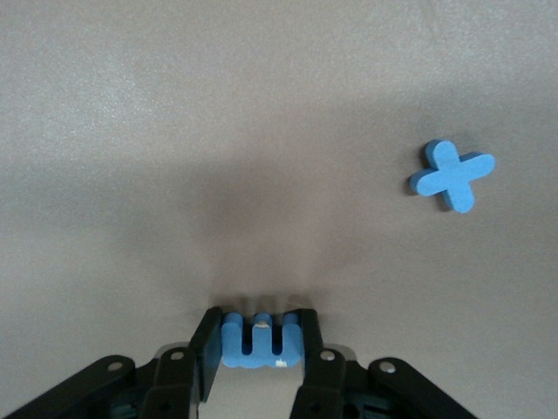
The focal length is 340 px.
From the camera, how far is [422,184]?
0.130 metres

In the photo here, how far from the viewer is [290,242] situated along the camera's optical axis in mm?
146

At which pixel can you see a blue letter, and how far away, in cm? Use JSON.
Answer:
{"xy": [259, 342], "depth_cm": 14.5}

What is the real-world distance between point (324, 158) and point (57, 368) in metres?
0.167

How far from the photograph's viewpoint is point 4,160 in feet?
0.461

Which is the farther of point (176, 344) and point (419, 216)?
point (176, 344)

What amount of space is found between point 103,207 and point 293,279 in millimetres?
88

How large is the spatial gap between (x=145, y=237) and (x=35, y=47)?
3.30 inches

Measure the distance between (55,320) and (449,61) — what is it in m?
0.205

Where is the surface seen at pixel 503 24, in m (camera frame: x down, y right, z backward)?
(-0.068, 0.080, -0.120)

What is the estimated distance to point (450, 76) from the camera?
0.412 ft

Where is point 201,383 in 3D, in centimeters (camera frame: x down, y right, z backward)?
(6.3, -2.9, -12.4)

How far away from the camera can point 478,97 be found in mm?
127

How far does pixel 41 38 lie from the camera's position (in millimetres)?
127

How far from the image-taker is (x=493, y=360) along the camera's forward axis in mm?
158

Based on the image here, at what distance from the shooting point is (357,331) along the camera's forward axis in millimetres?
156

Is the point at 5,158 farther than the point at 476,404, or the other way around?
the point at 476,404
